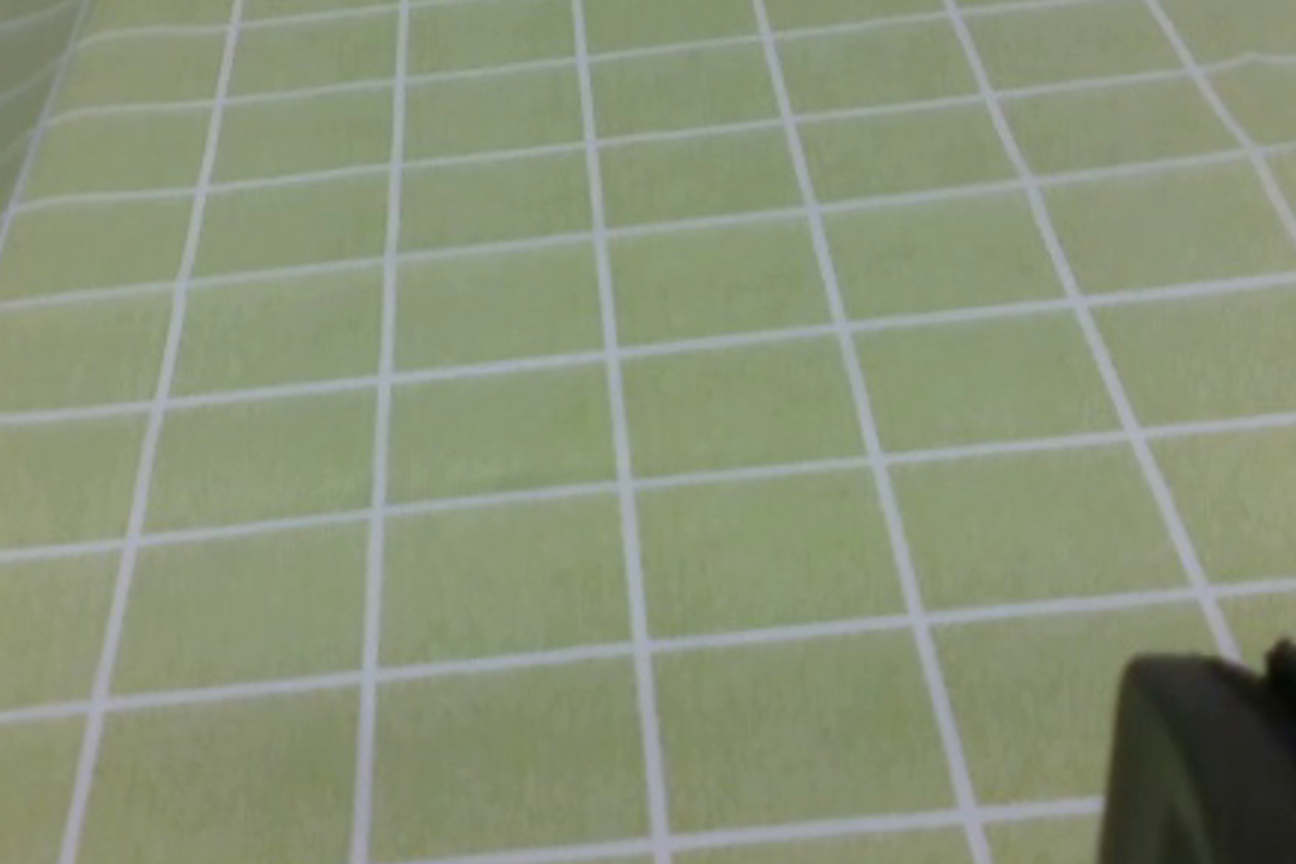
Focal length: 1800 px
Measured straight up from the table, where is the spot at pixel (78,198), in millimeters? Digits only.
0
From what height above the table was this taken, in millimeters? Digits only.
285
